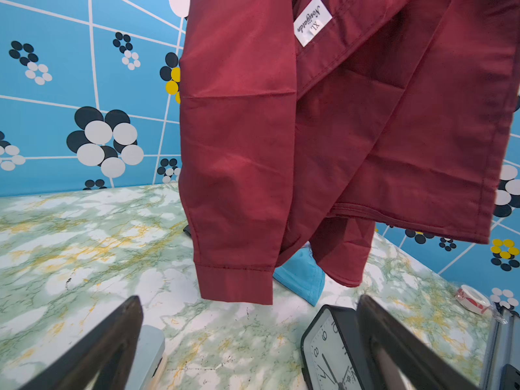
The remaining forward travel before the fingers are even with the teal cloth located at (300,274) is 11 inches.
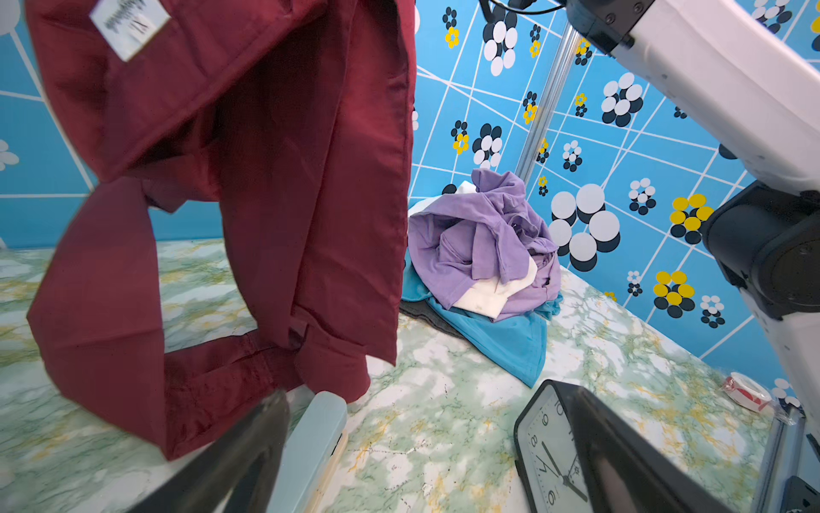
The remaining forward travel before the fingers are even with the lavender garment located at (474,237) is 16 inches.
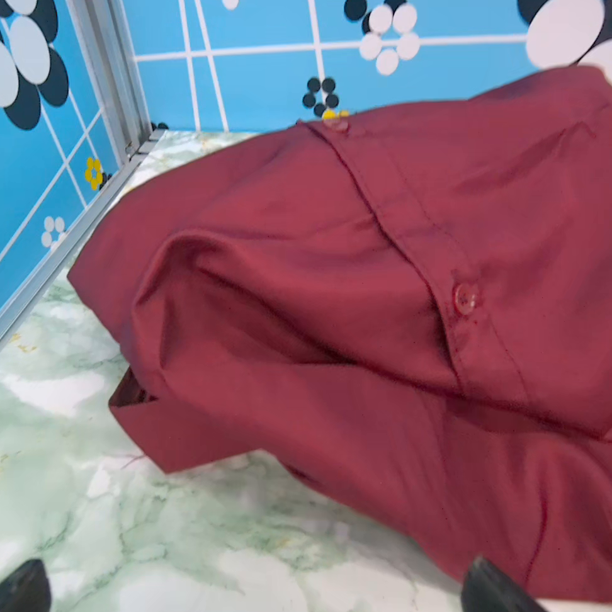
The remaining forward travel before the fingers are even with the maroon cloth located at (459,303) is 4 inches.
